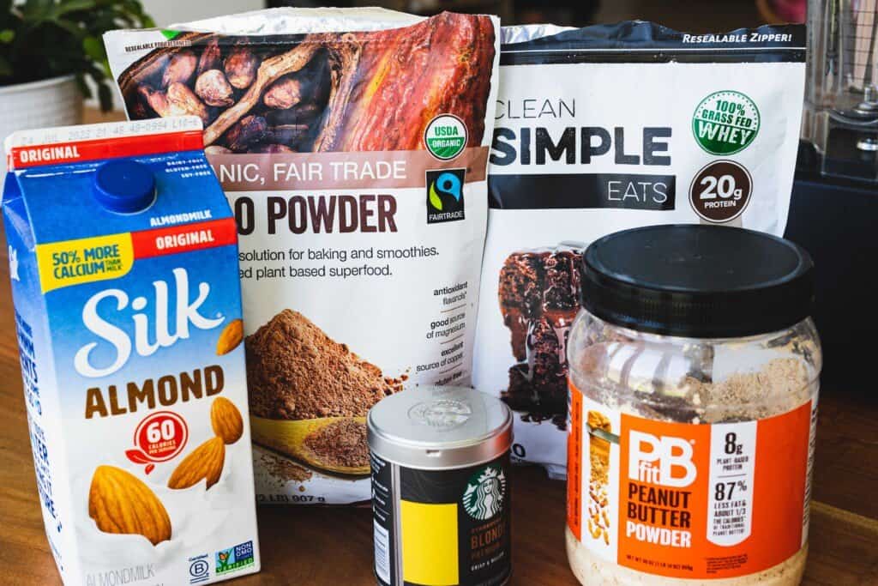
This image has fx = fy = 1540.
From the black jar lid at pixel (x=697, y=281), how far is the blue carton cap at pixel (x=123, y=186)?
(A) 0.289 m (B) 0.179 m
A
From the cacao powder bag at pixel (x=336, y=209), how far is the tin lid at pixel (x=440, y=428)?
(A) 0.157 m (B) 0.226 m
A
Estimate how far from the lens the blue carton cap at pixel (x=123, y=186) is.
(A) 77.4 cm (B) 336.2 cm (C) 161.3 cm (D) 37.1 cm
A
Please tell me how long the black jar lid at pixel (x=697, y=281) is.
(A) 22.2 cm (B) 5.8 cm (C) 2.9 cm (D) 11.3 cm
D
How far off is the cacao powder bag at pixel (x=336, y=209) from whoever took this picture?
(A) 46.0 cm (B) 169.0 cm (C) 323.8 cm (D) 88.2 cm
D
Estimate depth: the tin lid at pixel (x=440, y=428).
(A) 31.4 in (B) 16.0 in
A
